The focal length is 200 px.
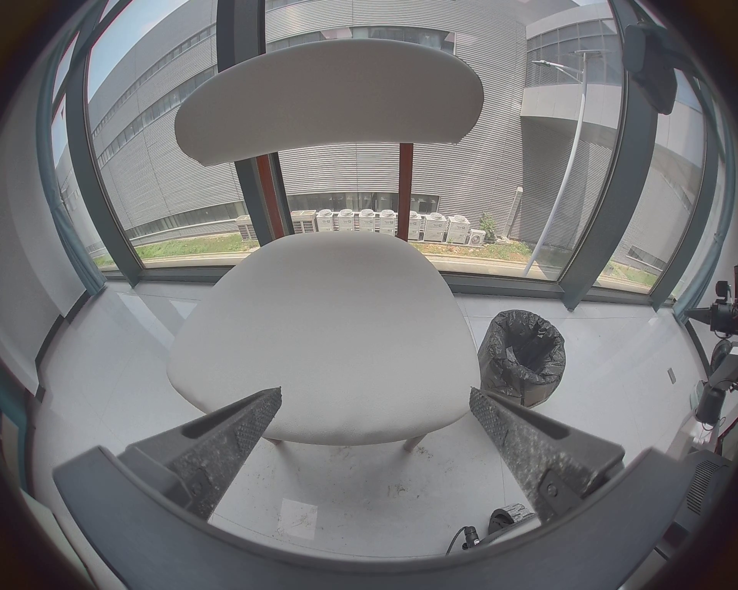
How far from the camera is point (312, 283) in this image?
28.2 cm

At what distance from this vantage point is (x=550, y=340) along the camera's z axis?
0.426 metres

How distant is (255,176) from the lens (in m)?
0.535

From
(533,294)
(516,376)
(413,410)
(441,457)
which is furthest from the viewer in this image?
(533,294)

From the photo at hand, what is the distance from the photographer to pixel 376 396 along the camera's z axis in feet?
0.593

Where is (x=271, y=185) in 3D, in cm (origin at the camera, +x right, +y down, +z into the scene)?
(-21.2, -24.2, 37.9)

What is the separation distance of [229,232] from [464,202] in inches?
42.48

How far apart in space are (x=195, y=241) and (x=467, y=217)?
4.571 feet

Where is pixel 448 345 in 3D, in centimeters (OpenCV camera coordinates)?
(9.2, 5.8, 21.6)

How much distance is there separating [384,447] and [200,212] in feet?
4.123

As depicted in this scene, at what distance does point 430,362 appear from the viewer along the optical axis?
200mm

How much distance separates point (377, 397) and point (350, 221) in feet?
2.399

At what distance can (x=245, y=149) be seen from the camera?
250 mm

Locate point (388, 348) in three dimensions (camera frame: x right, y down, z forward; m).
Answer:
(0.022, 0.059, 0.214)

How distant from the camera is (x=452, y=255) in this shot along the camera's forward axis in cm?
85.3

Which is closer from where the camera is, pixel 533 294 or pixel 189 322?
pixel 189 322

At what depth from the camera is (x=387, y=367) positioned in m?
0.200

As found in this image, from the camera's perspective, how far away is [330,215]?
775 millimetres

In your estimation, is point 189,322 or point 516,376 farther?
point 516,376

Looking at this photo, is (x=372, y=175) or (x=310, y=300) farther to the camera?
(x=372, y=175)

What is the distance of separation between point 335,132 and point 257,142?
0.127 m

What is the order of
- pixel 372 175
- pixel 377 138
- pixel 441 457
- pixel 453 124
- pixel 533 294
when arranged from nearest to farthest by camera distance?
pixel 453 124
pixel 377 138
pixel 441 457
pixel 372 175
pixel 533 294

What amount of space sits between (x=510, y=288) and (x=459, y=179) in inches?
22.54
